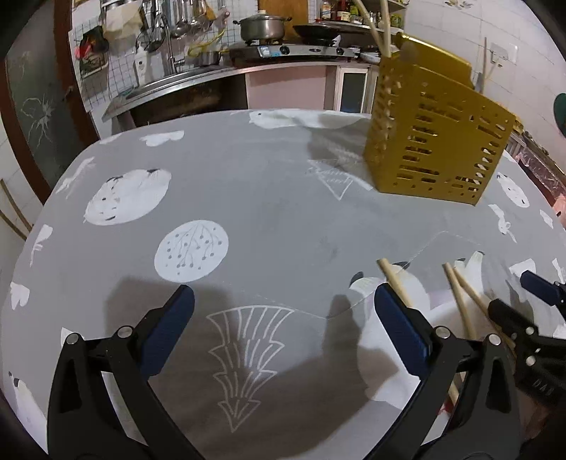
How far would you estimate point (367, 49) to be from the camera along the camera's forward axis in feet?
4.433

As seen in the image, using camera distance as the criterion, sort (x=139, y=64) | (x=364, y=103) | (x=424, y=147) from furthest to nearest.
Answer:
(x=364, y=103) > (x=139, y=64) > (x=424, y=147)

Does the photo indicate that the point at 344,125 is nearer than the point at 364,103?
Yes

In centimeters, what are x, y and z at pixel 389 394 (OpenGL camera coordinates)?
(6.3, -9.9, -8.8)

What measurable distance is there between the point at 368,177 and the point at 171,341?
0.221m

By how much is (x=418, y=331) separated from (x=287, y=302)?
83mm

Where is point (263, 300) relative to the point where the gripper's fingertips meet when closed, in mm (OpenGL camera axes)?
(-12, -13, -2)

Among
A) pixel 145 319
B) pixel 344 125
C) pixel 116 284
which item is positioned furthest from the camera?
pixel 344 125

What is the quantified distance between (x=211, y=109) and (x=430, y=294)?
104.6 centimetres

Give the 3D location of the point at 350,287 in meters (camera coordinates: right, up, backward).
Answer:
(0.046, -0.042, -0.139)

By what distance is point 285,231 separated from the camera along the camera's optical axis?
16.9 cm

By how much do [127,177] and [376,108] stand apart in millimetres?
301

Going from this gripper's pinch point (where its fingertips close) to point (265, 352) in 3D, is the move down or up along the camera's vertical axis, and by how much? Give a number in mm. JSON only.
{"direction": "down", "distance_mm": 39}

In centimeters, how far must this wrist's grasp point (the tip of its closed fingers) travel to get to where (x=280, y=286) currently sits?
1.0

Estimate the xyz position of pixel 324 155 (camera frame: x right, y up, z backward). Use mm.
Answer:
(48, 80, -238)

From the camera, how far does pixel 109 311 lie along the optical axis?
0.116 metres

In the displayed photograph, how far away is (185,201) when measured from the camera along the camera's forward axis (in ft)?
0.624

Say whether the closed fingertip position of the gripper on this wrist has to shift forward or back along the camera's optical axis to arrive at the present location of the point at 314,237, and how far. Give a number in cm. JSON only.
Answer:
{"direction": "forward", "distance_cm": 3.5}

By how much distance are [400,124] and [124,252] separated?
0.258 metres

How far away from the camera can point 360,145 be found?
0.259 meters

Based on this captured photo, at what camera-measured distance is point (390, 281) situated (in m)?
0.140

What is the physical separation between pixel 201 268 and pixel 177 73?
1274 millimetres

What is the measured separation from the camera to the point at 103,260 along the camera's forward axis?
0.470 ft

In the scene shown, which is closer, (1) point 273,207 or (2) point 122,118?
(1) point 273,207

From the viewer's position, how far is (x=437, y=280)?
5.39 inches

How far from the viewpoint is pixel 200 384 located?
95 millimetres

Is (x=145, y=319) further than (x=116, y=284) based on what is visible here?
No
